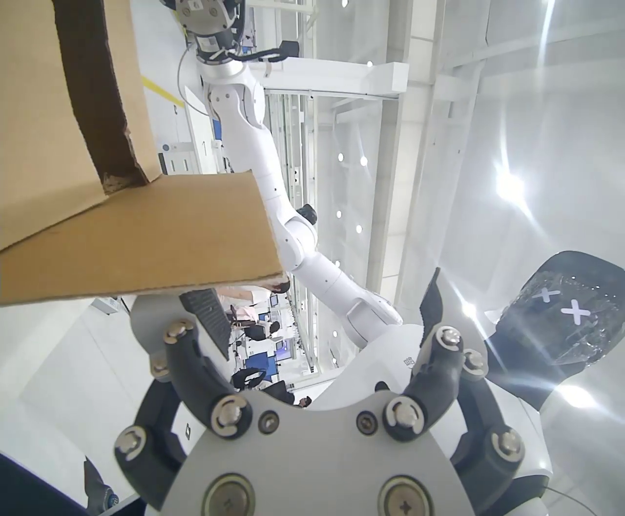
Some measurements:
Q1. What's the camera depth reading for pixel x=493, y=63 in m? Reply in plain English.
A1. 3.20 meters or so.

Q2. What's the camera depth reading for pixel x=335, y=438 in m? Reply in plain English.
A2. The depth is 0.05 meters.

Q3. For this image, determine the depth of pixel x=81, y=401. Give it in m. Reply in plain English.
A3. Somewhere near 1.02 meters.

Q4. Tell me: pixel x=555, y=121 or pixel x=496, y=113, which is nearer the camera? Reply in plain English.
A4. Pretty sure it's pixel x=555, y=121.

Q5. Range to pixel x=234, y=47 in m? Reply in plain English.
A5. Maybe 0.34 meters.

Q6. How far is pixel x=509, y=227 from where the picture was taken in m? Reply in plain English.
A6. Somewhere near 3.46 meters.

